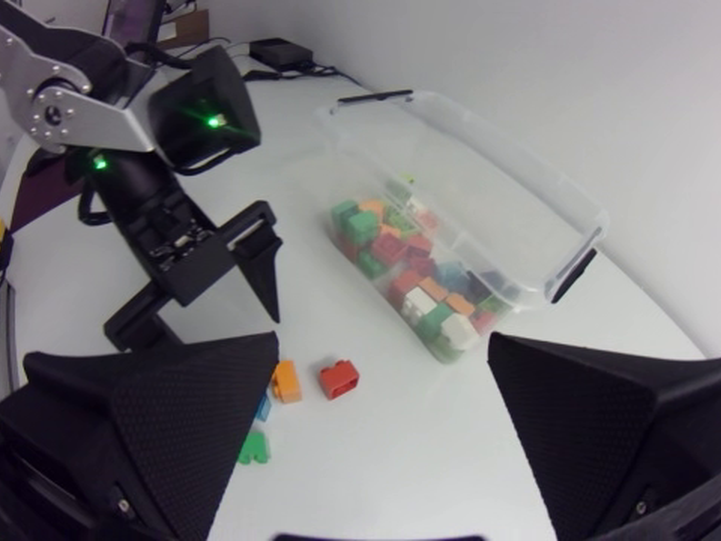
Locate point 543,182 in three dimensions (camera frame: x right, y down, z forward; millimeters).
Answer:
(198, -95, 326)

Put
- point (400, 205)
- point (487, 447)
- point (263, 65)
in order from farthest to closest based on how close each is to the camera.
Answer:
point (263, 65)
point (487, 447)
point (400, 205)

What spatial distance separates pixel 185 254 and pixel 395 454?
249 mm

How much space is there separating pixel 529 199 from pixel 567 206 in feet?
0.16

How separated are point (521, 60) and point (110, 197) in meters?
0.64

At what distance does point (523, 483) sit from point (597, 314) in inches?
11.21

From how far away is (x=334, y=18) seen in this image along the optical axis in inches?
31.41

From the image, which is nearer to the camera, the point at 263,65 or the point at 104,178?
the point at 104,178

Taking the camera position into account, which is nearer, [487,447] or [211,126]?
[211,126]

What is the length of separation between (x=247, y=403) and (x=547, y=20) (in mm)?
659

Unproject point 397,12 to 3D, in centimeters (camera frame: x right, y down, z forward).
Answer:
(7.4, -60.4, 63.3)

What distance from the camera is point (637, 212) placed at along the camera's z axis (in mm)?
439

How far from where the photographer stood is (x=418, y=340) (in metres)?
0.37

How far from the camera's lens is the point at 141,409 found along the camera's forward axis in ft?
0.15

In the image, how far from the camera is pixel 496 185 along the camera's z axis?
37.6 centimetres

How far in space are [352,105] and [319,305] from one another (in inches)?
8.85

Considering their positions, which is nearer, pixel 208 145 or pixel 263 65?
pixel 208 145

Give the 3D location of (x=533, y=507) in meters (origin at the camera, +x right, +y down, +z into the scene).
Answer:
(0.166, 0.242, 0.249)

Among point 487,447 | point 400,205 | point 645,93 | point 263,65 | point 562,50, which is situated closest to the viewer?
point 400,205

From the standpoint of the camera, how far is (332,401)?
0.32m

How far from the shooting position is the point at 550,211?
1.078 ft

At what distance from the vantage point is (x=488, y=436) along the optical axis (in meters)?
0.30

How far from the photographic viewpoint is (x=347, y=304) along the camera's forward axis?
39.0 centimetres
